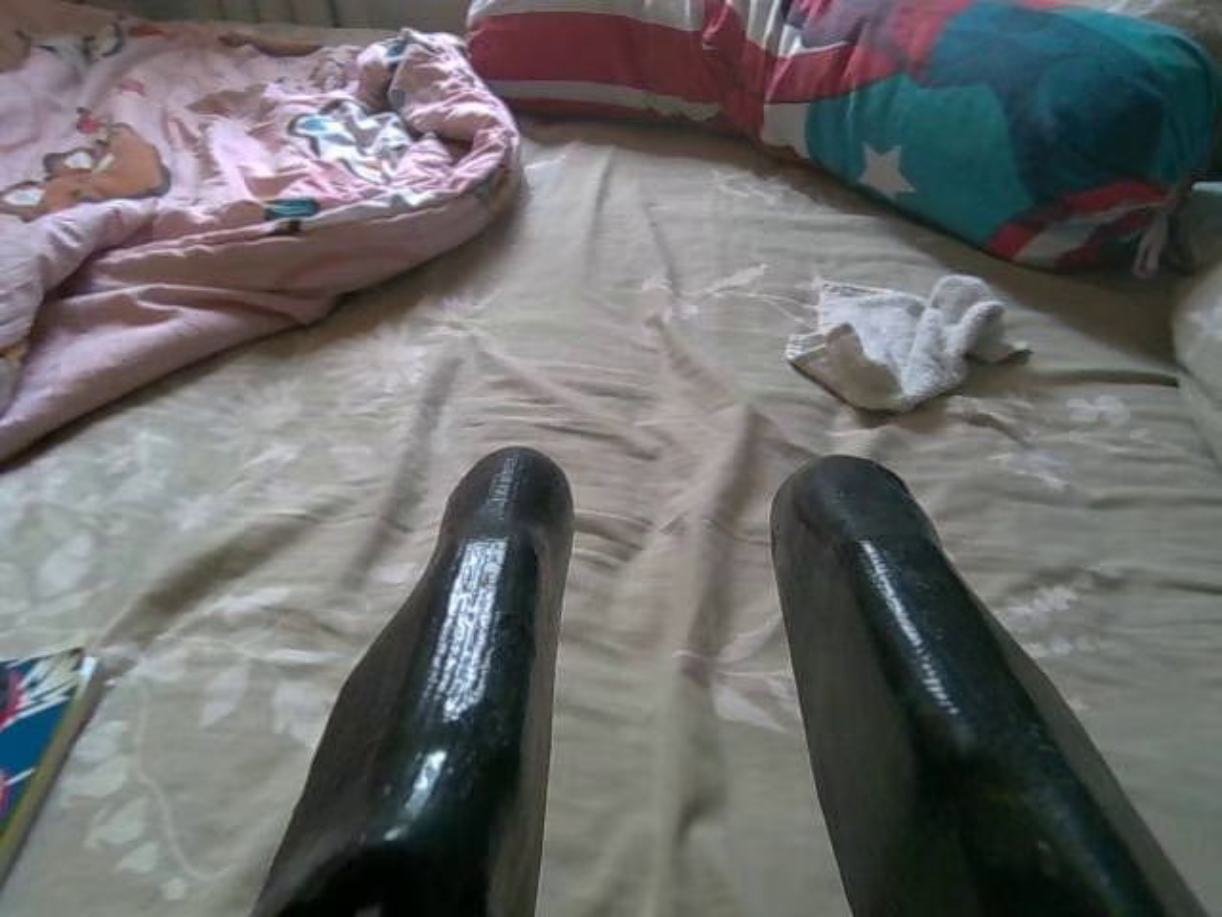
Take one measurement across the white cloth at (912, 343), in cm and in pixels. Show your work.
Actual size ≈ 15.7 cm
Edges: (787, 351), (1008, 338)
Size in the image = √((1008 - 787)² + (351 - 338)²) = 221 px
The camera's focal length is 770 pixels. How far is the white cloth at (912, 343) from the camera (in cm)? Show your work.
Depth = focal length × actual size / size in the image = 770 × 15.7 / 221 = 54.7 cm
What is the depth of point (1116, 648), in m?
0.36
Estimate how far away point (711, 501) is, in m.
0.43
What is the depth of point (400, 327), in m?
0.56
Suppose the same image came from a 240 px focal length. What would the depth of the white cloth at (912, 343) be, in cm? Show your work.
Depth = focal length × actual size / size in the image = 240 × 15.7 / 221 = 17.0 cm
